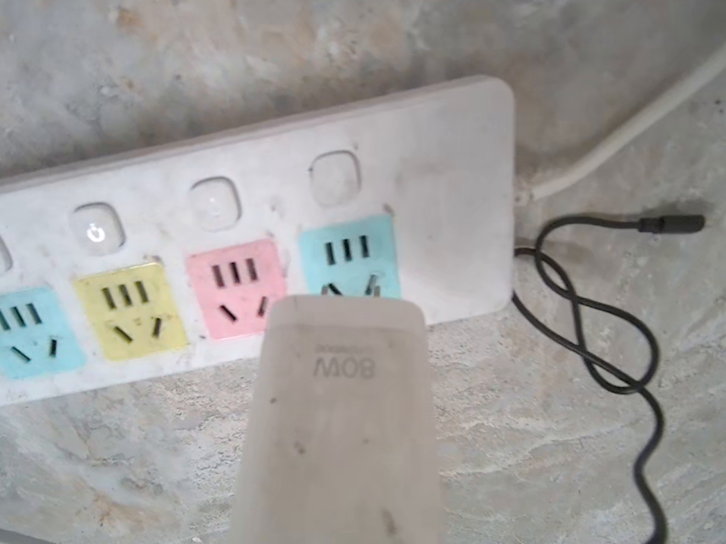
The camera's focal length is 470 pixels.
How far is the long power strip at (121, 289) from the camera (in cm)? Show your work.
Physical size ~ 8.1 cm
Edges: (94, 162), (141, 380)
Size in the image = sqrt((141 - 94)**2 + (380 - 162)**2) = 223 px
Distance = focal length * physical size / size in the image = 470 * 8.1 / 223 = 17.1 cm
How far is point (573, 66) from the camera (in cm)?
17.6
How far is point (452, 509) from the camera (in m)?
0.28
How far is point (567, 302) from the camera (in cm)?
22.2
